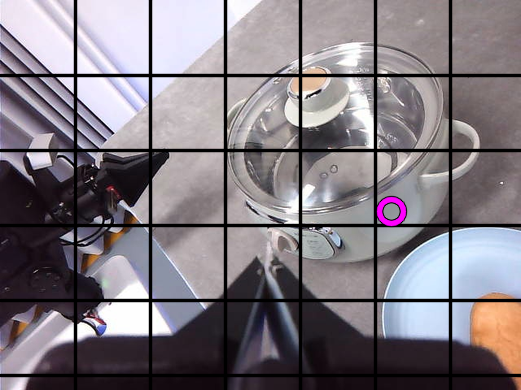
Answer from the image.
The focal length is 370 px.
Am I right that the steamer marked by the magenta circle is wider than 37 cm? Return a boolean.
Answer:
false
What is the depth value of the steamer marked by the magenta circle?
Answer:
35.6 cm
